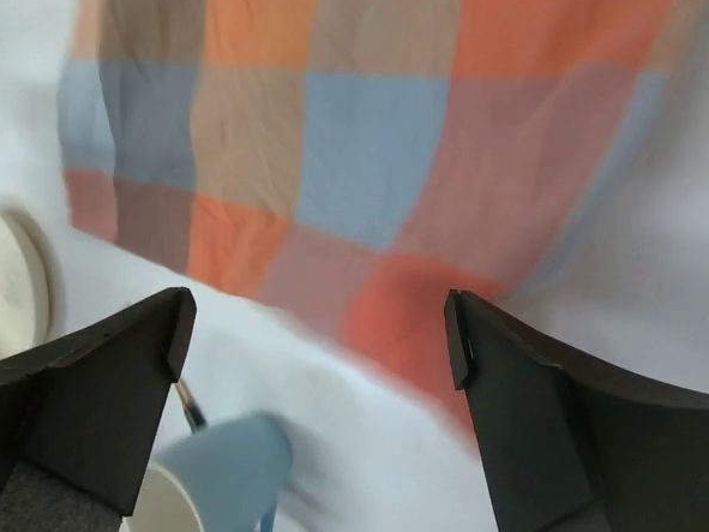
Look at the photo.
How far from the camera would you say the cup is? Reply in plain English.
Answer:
Approximately 12.0 inches.
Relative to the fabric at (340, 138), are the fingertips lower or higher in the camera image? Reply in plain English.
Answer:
In the camera image, the fingertips appear lower than the fabric at (340, 138).
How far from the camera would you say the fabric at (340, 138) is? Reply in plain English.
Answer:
Approximately 11.9 inches.
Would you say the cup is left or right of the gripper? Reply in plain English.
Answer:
Left, no doubt.
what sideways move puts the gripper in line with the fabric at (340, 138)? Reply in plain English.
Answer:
From here, 0.3 inches to the right.
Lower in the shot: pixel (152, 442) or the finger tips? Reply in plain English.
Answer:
In the shot, pixel (152, 442) appears lower than the finger tips.
